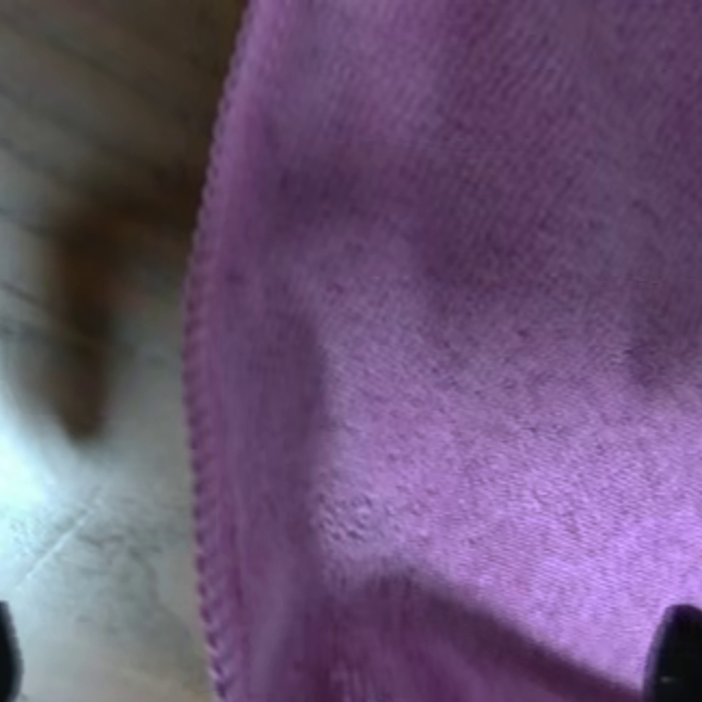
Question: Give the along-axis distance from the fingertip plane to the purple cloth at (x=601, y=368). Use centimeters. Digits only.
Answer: 4.7

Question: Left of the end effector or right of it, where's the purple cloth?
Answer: right

